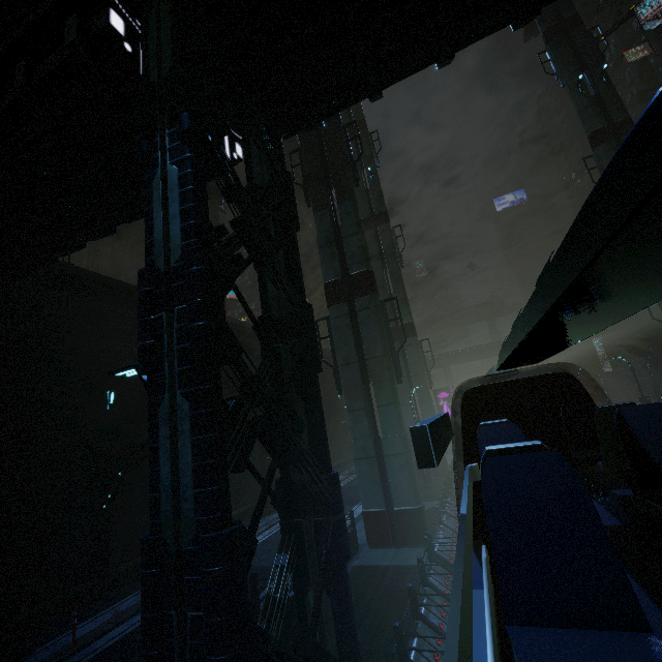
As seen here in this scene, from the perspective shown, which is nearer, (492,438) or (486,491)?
(486,491)

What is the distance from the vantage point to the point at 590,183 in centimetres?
7906

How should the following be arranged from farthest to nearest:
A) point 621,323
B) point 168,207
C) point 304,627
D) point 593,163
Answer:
point 593,163 > point 621,323 > point 304,627 > point 168,207

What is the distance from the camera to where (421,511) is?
37.2 feet

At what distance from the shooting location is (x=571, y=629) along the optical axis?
136 cm

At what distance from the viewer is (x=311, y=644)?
3.91 m

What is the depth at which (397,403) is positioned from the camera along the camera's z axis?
1237 cm

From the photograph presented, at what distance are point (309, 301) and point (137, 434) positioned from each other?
62541mm

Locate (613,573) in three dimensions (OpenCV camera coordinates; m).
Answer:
(1.18, 1.01, 1.38)

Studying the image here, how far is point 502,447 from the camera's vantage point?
6.63ft

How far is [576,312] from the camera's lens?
1.76 m

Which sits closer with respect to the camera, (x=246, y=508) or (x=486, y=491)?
(x=486, y=491)

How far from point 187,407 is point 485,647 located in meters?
3.89

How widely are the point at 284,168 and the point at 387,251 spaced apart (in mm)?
18547

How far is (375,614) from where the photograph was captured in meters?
7.80

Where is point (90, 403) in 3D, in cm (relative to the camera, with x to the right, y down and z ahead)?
(-1091, 331, 1502)

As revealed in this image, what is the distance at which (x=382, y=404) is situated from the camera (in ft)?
40.9

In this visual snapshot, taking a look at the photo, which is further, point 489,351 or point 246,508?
point 489,351

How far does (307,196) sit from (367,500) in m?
13.4

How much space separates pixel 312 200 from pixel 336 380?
27.5 feet

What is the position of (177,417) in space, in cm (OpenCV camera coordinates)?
(-163, 91, 350)

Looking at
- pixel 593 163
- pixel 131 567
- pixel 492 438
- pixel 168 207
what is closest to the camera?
pixel 492 438

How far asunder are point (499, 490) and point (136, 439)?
732 inches
